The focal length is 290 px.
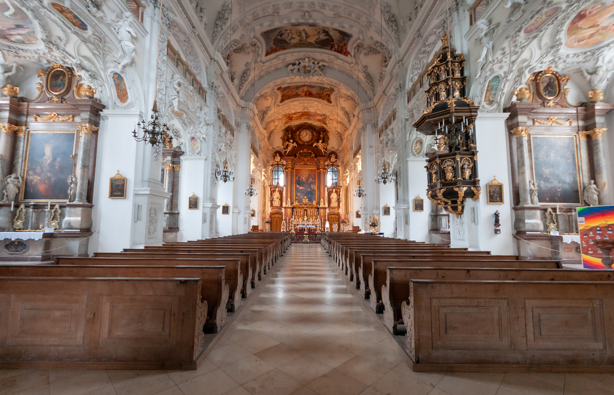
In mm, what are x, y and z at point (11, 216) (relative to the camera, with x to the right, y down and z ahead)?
(-7746, 494, 7703)

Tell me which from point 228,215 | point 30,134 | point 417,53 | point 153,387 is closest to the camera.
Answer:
point 153,387

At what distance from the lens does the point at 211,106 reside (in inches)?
471

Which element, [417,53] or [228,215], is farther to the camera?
[228,215]

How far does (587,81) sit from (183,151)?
43.0ft

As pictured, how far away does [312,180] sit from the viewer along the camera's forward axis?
29.1 m

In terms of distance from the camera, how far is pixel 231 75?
1553cm

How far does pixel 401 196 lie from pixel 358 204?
31.6 ft

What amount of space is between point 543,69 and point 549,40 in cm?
144

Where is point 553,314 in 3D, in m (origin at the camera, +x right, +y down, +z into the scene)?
(2.04, 0.97, 2.44)

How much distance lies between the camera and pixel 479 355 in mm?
2406

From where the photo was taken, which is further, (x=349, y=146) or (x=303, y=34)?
(x=349, y=146)

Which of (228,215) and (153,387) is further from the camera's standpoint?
(228,215)

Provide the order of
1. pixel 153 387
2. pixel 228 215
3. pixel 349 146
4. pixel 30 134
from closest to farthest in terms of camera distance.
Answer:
pixel 153 387
pixel 30 134
pixel 228 215
pixel 349 146

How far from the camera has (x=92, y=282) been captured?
243cm

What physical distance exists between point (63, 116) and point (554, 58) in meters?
12.9

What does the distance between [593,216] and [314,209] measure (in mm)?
22801

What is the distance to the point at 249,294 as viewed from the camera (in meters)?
4.91

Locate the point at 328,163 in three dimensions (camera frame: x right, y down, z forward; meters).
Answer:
(2.17, -3.35, 29.08)

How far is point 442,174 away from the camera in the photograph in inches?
269

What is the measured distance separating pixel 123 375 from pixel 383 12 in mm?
13778

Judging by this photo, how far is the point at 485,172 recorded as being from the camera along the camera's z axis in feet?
22.3

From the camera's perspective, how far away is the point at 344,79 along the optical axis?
695 inches
